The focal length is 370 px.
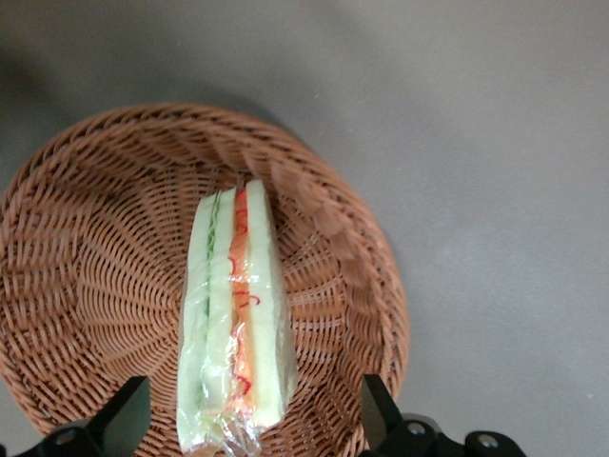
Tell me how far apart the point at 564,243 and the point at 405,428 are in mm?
225

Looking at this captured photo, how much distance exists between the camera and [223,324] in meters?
0.184

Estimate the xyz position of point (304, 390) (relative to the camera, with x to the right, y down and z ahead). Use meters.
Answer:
(-0.002, 0.122, 0.286)

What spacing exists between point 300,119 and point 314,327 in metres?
0.151

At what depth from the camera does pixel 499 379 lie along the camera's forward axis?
285mm

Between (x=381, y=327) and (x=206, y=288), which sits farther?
(x=381, y=327)

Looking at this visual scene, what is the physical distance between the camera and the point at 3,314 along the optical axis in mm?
251

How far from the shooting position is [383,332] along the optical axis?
230 millimetres

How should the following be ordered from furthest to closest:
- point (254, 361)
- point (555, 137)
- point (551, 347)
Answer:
point (551, 347)
point (555, 137)
point (254, 361)

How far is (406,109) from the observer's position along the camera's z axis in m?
0.254

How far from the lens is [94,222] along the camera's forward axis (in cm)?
27.6

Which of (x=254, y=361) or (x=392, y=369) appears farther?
(x=392, y=369)

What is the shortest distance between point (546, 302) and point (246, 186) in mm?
232

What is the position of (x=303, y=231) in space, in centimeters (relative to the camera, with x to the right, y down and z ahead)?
(-0.3, -0.1, 26.0)

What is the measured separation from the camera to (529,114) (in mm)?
247

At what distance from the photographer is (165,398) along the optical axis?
0.991 ft

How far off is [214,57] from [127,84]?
0.227 feet

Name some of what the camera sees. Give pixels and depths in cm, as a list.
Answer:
- sandwich (233, 314): 18.6 cm
- basket (95, 239): 27.6 cm
